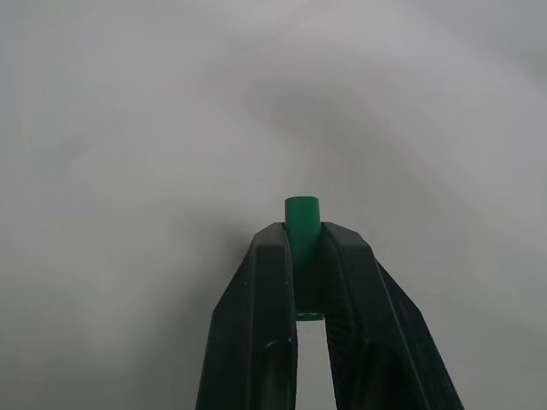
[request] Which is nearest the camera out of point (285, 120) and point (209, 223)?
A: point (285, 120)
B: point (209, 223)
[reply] B
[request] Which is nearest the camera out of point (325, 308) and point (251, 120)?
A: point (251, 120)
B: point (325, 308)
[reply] B
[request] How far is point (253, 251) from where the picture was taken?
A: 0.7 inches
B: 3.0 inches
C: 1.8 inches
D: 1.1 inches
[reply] B
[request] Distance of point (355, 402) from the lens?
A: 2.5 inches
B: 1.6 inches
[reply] A
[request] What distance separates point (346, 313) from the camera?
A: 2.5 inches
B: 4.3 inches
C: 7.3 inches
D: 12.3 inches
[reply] A
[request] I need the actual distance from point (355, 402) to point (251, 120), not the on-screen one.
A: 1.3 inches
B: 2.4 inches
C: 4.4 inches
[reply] C
